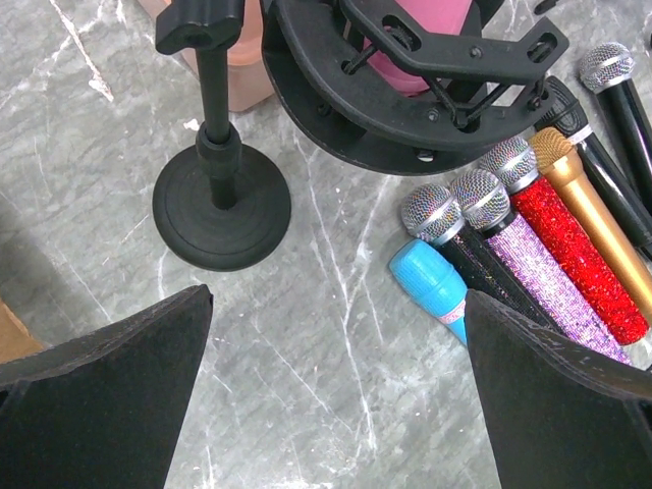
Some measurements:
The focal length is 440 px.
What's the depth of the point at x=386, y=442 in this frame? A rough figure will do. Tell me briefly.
The camera is separated from the point at x=386, y=442 by 15 inches.
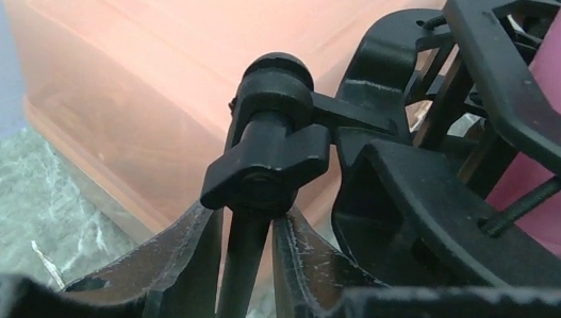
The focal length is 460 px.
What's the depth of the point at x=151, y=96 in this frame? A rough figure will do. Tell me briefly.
The camera is separated from the point at x=151, y=96 by 8 inches.
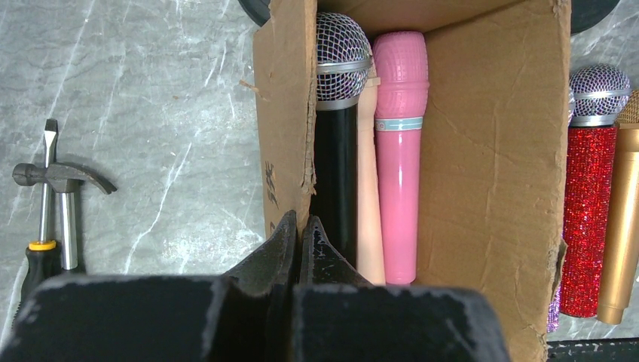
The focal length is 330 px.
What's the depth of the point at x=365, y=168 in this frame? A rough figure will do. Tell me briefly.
The camera is separated from the point at x=365, y=168 by 9 inches.
